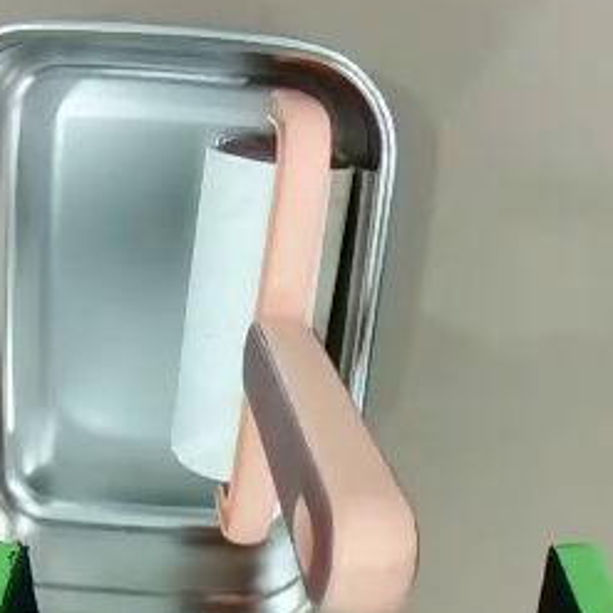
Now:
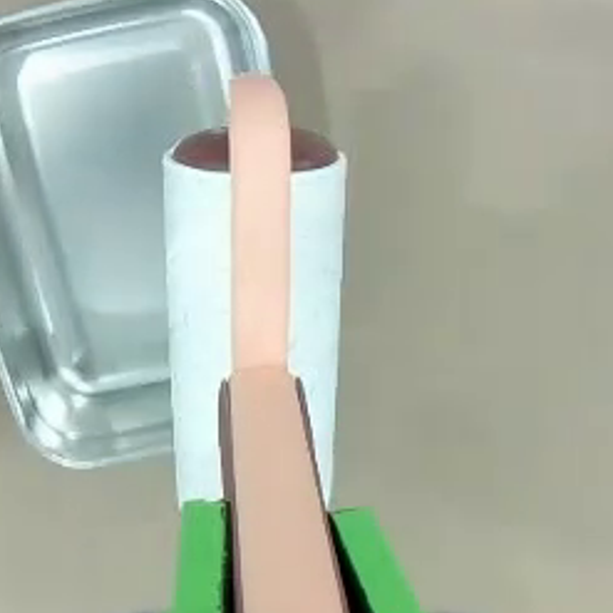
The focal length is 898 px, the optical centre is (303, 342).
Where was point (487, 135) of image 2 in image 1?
[597, 337]
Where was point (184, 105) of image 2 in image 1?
hidden
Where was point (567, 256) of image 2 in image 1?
out of view
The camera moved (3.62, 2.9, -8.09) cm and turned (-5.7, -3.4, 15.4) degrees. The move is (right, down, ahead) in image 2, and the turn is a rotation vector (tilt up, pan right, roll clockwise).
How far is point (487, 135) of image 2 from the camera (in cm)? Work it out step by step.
Match in image 1: (597, 337)
Lens distortion: too large to triangulate
Estimated depth ≈ 39.3 cm
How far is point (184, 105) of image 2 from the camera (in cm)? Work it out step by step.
Match in image 1: hidden, so can't triangulate
Estimated depth ≈ 36.8 cm
